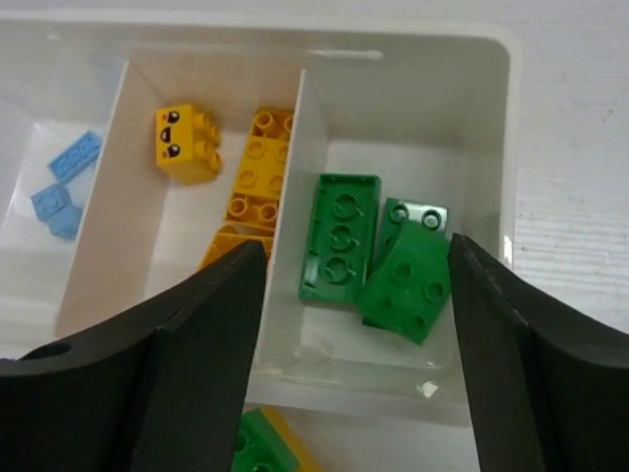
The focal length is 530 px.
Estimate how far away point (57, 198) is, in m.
0.29
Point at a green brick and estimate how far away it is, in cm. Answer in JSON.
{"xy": [341, 237], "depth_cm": 25.9}
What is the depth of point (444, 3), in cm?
31.3
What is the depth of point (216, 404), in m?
0.10
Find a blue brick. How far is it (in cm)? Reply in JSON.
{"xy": [55, 197], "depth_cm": 28.9}
